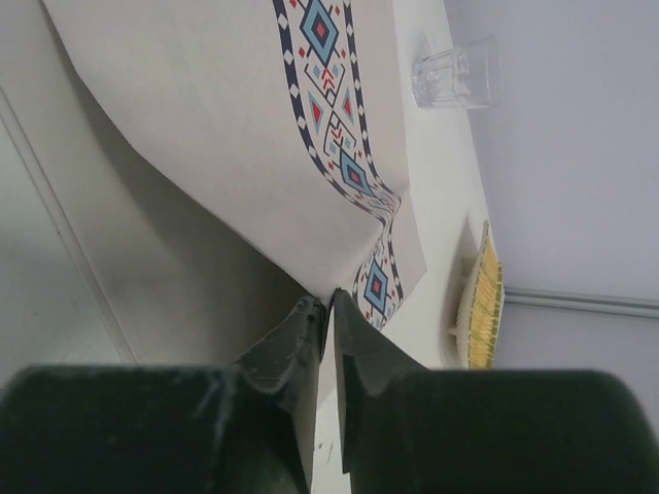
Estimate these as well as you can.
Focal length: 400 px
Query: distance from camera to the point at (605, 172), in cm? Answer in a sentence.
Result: Relative to the camera, the point at (605, 172) sits at a depth of 56.6 cm.
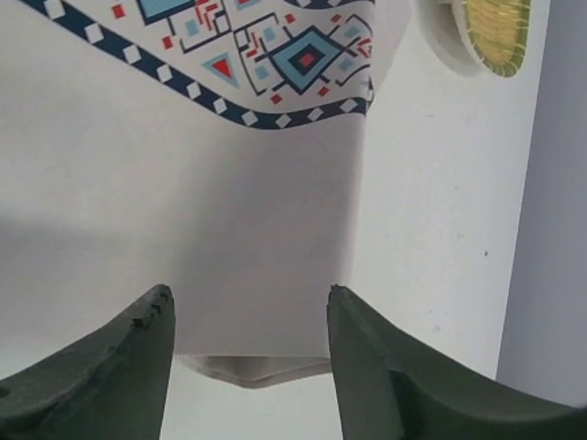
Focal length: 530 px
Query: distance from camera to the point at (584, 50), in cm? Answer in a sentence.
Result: Relative to the camera, the point at (584, 50) sits at a depth of 70.0 cm.
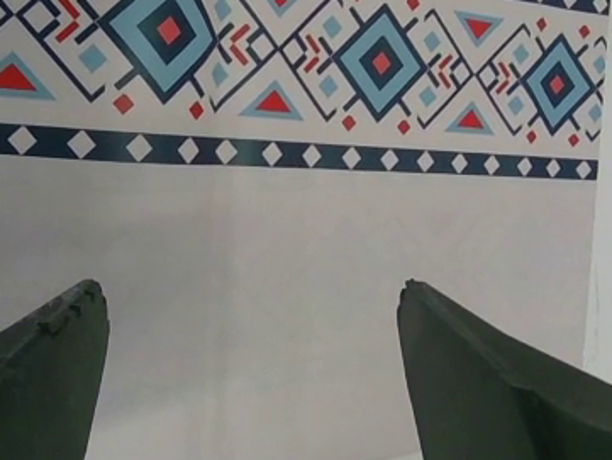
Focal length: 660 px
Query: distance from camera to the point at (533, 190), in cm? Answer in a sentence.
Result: Relative to the camera, the point at (533, 190) sits at a depth of 31.4 cm.
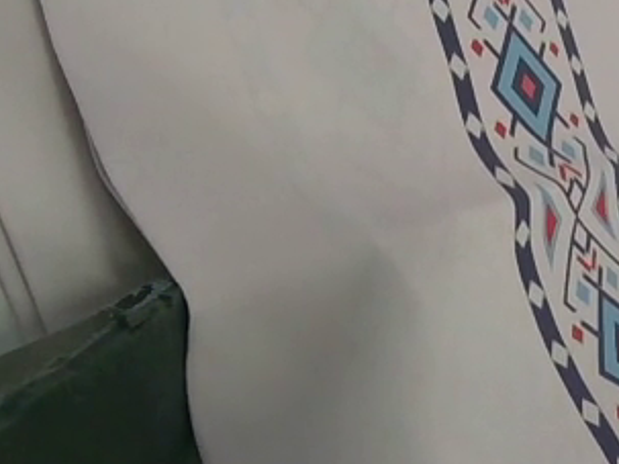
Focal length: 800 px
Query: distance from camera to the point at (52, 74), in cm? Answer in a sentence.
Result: Relative to the camera, the point at (52, 74) sits at a depth of 15.0 cm.
